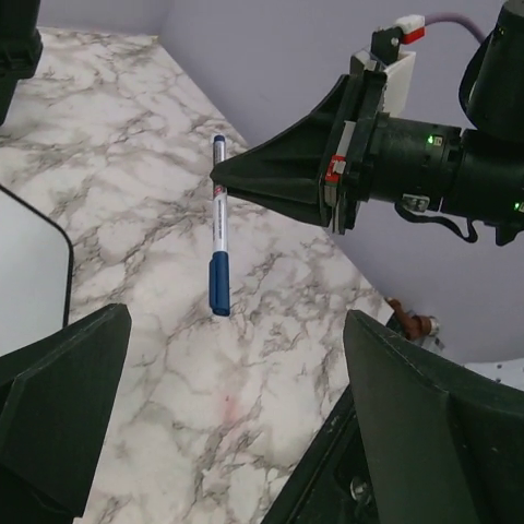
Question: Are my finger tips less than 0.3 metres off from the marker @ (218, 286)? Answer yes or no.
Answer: Yes.

